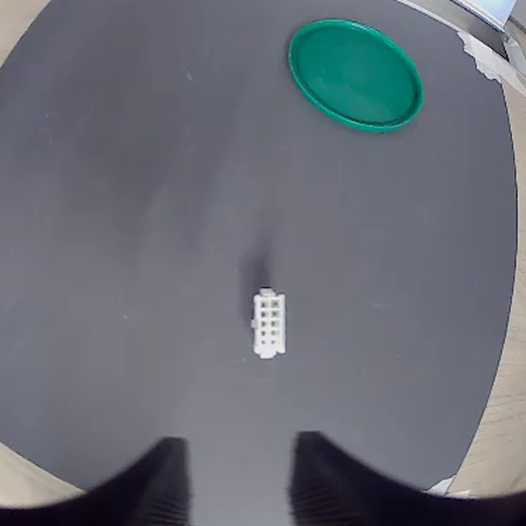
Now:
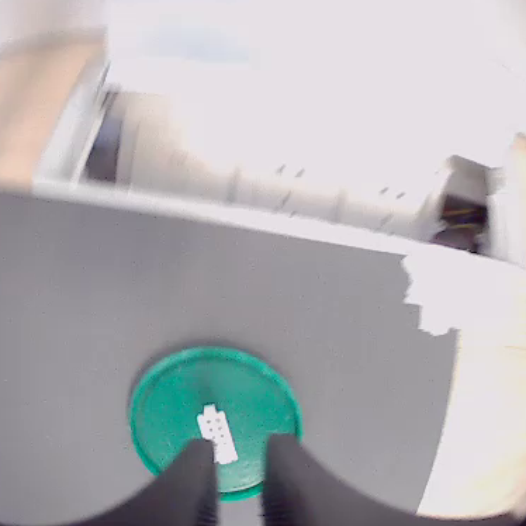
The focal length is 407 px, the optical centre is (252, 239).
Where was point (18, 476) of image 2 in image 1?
[109, 148]
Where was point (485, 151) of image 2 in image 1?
[497, 18]
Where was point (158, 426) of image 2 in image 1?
[310, 65]
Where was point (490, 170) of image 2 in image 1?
[502, 31]
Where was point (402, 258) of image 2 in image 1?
[457, 31]
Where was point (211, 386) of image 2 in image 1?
[351, 46]
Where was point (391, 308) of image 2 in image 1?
[456, 50]
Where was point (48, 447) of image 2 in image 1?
[181, 93]
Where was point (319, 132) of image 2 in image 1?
out of view
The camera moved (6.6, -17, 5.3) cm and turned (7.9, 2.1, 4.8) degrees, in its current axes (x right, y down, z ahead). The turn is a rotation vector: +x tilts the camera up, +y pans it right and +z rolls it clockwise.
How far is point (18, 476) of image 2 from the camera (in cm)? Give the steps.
In image 1: (109, 148)
Lens distortion: too large to triangulate
Depth by eye ≈ 14.4 cm
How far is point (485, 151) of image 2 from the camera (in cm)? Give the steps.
In image 1: (497, 18)
Lens distortion: too large to triangulate
Depth by eye ≈ 25.6 cm
